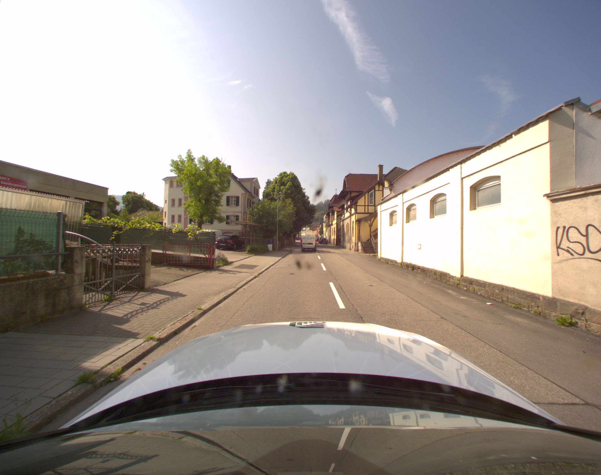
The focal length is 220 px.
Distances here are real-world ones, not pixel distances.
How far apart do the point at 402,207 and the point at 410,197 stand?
0.99 m

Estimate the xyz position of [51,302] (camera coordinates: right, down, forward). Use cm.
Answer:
(-434, 112, 386)

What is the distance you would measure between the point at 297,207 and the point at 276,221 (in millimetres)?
14334

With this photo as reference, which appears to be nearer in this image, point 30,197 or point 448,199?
point 448,199

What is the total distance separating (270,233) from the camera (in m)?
26.1

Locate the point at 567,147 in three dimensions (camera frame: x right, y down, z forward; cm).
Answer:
(515, -170, 440)

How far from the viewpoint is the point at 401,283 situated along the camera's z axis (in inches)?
307

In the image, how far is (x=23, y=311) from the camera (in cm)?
348

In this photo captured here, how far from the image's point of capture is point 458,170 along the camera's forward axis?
7301mm

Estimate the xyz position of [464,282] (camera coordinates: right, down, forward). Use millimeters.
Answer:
(4926, 1414, 6917)

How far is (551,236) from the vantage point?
14.6 feet

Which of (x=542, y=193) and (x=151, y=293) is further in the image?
(x=151, y=293)

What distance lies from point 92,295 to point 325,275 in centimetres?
700

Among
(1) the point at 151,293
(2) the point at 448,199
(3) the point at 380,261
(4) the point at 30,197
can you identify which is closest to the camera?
(1) the point at 151,293

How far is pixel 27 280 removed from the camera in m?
3.52

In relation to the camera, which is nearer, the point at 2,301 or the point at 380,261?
the point at 2,301

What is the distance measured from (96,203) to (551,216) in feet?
109

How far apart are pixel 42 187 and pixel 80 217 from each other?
12.6 meters

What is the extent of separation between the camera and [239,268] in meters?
10.5

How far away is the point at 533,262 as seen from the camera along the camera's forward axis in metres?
4.81

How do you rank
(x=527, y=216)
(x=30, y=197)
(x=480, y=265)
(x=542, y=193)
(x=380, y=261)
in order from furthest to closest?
(x=380, y=261)
(x=30, y=197)
(x=480, y=265)
(x=527, y=216)
(x=542, y=193)

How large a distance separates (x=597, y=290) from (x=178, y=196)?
149 ft

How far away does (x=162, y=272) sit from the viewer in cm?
858
